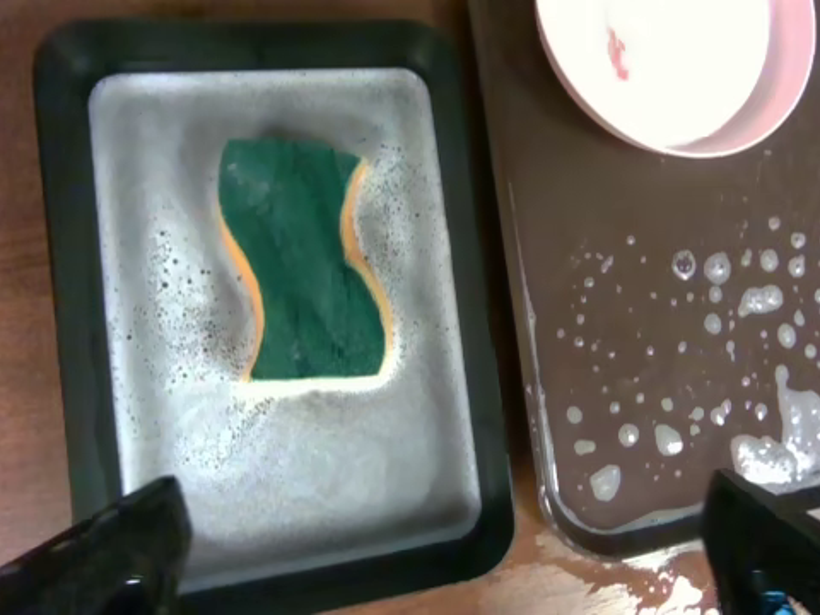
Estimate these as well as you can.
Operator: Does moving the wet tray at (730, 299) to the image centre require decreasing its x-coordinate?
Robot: yes
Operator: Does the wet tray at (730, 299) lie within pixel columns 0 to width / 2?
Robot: no
